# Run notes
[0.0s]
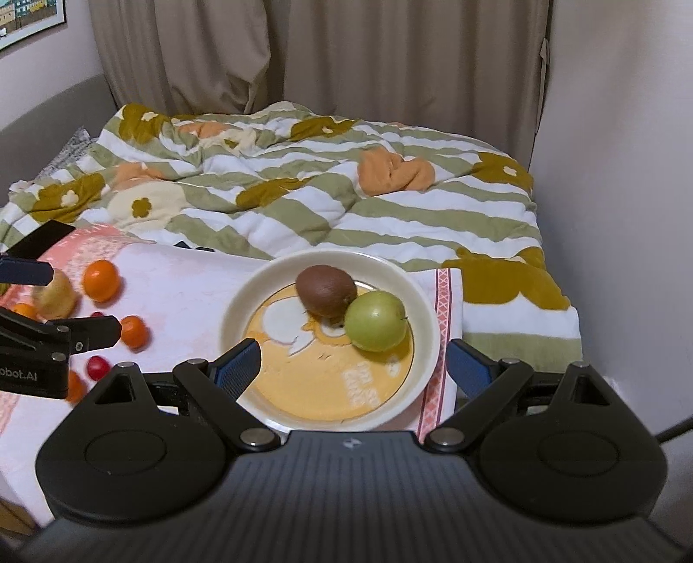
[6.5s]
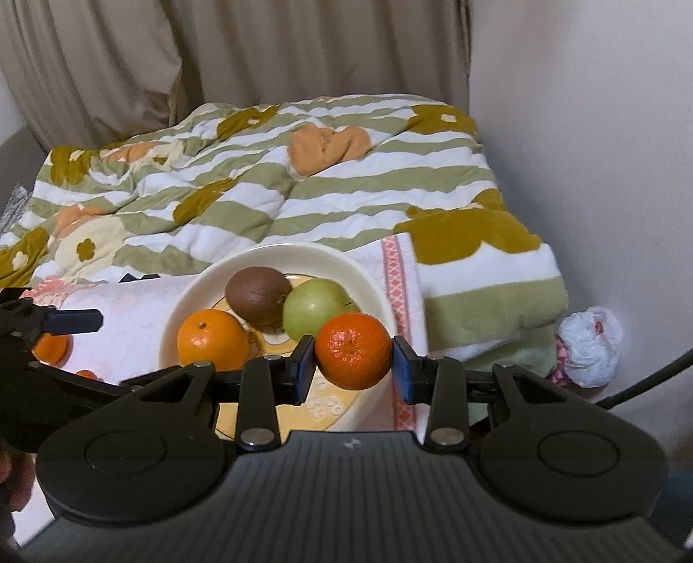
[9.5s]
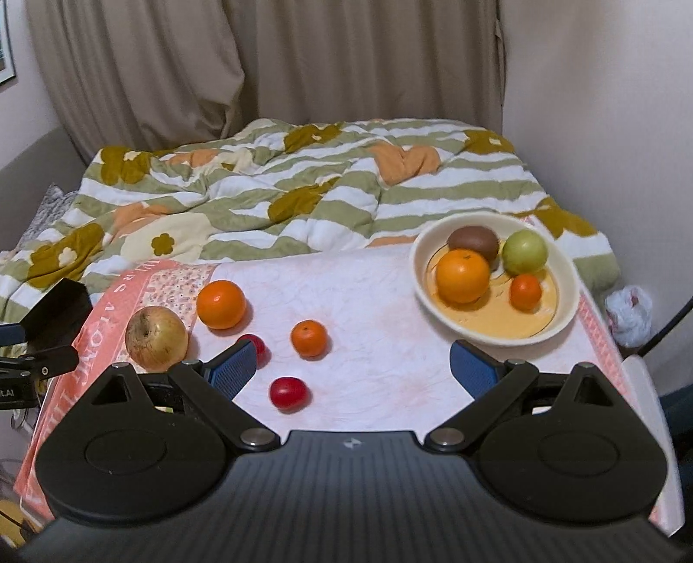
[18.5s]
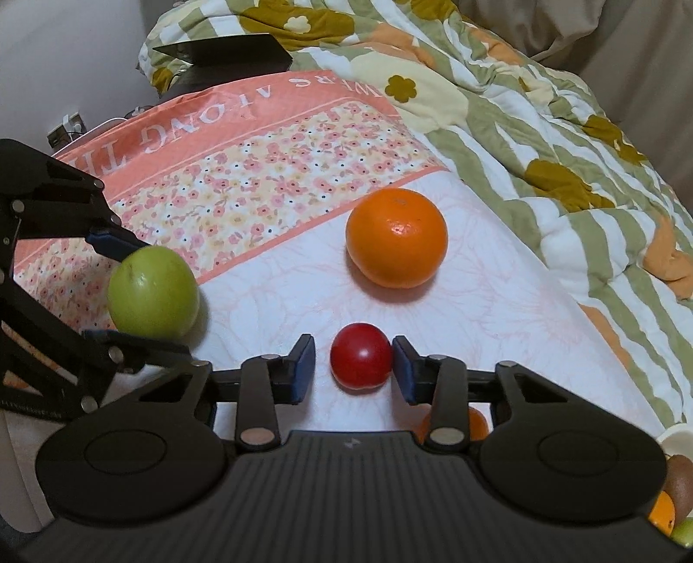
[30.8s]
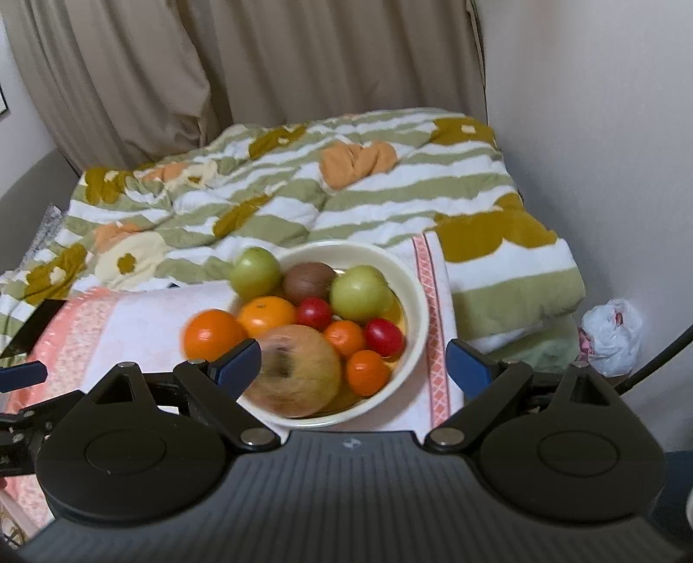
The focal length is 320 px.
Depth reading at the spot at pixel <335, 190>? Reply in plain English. The spot at pixel <335, 190> sits 0.817 metres from the camera.
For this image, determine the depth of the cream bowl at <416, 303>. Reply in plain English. Measured from the camera, the cream bowl at <416, 303> is 0.279 metres away.
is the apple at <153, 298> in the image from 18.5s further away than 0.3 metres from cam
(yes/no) No
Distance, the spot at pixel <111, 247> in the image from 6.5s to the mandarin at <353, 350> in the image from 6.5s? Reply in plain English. The Euclidean distance from the spot at pixel <111, 247> in the image from 6.5s to the mandarin at <353, 350> in the image from 6.5s measures 0.831 metres.
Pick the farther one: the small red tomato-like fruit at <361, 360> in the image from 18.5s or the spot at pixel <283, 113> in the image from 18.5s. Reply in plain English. Of the small red tomato-like fruit at <361, 360> in the image from 18.5s and the spot at pixel <283, 113> in the image from 18.5s, the more remote from the camera is the spot at pixel <283, 113> in the image from 18.5s.
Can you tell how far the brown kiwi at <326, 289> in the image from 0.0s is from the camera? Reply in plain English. The range from the camera to the brown kiwi at <326, 289> in the image from 0.0s is 0.295 metres.
